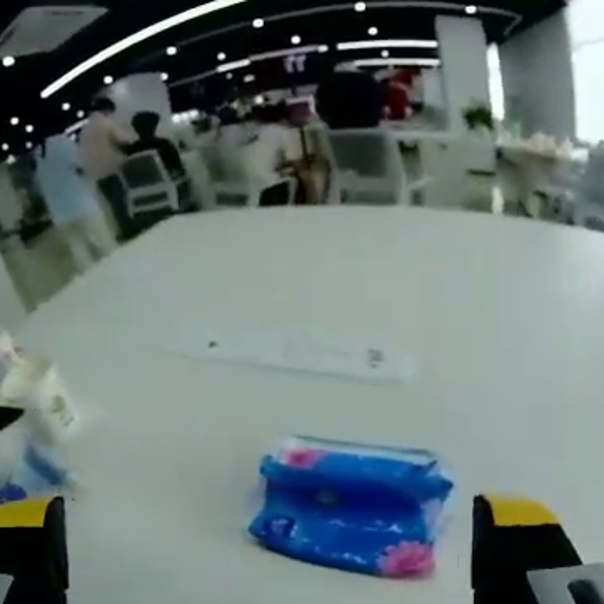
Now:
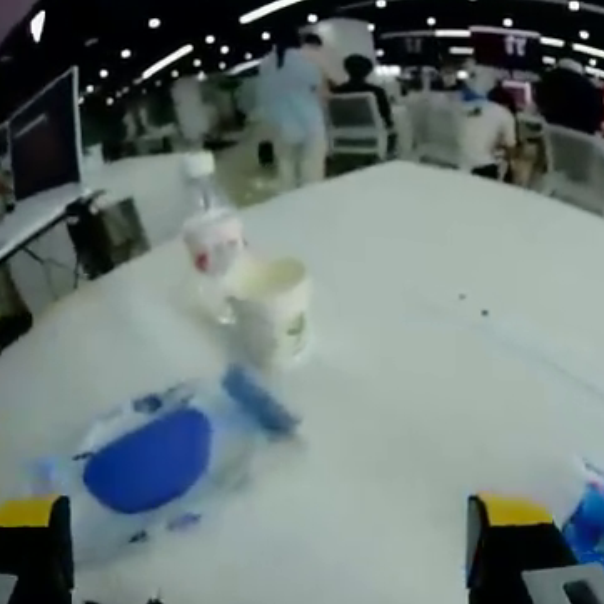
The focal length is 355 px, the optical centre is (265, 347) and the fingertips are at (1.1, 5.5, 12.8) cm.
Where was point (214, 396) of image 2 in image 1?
[22, 469]
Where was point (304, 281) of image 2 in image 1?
[51, 373]
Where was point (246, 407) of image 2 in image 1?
[39, 473]
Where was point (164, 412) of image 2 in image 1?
out of view
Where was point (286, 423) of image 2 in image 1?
[59, 475]
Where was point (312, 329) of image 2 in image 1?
[74, 404]
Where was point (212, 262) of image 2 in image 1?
out of view
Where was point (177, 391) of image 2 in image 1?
[3, 474]
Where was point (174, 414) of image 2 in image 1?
[0, 491]
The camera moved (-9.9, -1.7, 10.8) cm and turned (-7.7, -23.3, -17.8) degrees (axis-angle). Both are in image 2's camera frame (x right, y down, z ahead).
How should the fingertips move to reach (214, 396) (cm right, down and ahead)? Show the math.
Same point in image 1: (22, 469)
Lens distortion: too large to triangulate
Depth ≈ 28.3 cm
Right of the camera ≈ -4.2 cm
Down from the camera ≈ 4.0 cm
From the fingertips = (right, down, depth) − fingertips = (-4.2, 4.0, 28.3) − (1.1, 5.5, 12.8) = (-5.3, -1.5, 15.5) cm
Would closing now pinch that exact spot? no
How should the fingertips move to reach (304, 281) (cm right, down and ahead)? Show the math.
Same point in image 1: (51, 373)
Lens distortion: too large to triangulate
Depth ≈ 26.4 cm
Right of the camera = (x − centre x) × depth / focal length = (304 − 265) × 26.4 / 355 = 2.9 cm
Down from the camera = (y − centre y) × depth / focal length = (281 − 347) × 26.4 / 355 = -4.9 cm
From the fingertips = (right, down, depth) − fingertips = (2.9, -4.9, 26.4) − (1.1, 5.5, 12.8) = (1.8, -10.4, 13.6) cm
Would closing now pinch that exact spot? no
